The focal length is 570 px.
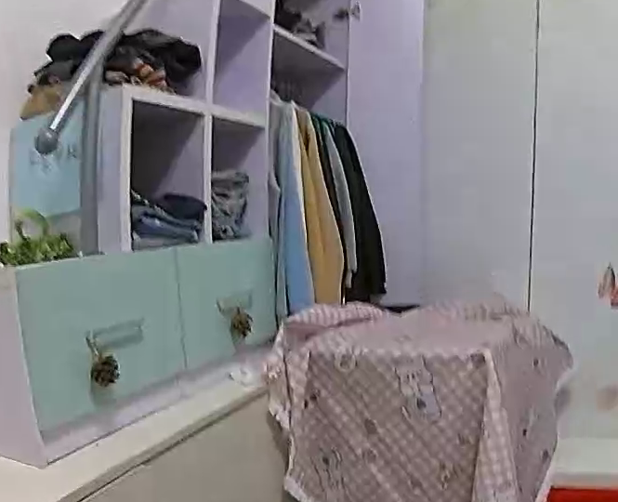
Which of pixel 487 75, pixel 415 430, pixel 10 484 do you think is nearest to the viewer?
pixel 10 484

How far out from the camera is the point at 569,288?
164.1 centimetres

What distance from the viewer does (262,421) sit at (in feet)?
3.758

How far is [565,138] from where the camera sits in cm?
163.3

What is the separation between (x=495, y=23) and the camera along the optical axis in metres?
1.711

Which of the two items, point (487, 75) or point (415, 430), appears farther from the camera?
point (487, 75)

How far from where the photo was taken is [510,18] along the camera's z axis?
5.547ft

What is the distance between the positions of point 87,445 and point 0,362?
7.86 inches

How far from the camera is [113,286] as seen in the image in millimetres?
933

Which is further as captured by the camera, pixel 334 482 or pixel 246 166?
pixel 246 166

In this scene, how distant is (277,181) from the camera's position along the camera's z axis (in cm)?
143.3

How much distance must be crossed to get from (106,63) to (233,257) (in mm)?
502

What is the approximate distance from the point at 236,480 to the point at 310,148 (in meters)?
0.829

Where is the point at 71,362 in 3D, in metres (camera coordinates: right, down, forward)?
(-0.383, 0.151, 0.841)

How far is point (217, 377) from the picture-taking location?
3.876ft

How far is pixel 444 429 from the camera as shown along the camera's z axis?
1.077 meters

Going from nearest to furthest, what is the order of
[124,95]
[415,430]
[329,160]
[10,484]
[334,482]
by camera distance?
[10,484] → [124,95] → [415,430] → [334,482] → [329,160]

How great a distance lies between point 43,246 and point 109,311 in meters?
0.196

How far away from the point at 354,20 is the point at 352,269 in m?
0.840

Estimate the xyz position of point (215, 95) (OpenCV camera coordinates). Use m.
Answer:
(-0.257, -0.401, 1.442)

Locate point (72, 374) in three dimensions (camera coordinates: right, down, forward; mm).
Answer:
(-382, 169, 839)

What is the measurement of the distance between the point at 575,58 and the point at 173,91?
120.9 cm

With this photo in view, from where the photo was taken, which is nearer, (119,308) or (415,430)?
(119,308)
